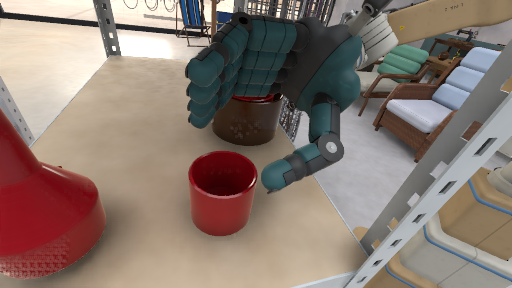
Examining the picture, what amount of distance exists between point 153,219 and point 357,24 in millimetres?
319

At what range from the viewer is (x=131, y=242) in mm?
243

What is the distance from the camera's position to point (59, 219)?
18.0 centimetres

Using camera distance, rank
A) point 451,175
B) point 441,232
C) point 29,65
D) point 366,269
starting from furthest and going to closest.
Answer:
point 29,65 → point 441,232 → point 366,269 → point 451,175

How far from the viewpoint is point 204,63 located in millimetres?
181

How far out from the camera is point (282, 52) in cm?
24.0

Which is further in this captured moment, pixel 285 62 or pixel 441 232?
pixel 441 232

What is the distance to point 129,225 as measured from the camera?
0.847 feet

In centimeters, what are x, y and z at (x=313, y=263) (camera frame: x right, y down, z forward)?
(6.7, 13.8, 25.2)

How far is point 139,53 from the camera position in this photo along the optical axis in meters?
4.021

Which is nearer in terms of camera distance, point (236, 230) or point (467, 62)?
point (236, 230)

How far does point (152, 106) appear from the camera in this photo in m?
0.493

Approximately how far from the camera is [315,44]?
233mm

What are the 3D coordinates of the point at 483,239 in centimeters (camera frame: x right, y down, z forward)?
(71.6, 30.1, 68.4)

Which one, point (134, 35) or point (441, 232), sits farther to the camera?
point (134, 35)

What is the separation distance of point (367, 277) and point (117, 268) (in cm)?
28.0

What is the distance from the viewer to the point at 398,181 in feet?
6.604

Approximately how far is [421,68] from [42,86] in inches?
188.77

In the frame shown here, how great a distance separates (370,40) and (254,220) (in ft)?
0.991

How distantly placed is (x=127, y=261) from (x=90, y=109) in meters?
0.360

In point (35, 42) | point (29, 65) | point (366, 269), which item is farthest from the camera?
point (35, 42)

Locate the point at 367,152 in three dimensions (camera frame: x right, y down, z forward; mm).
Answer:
(1202, 92, 2343)

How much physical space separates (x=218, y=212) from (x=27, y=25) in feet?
22.402
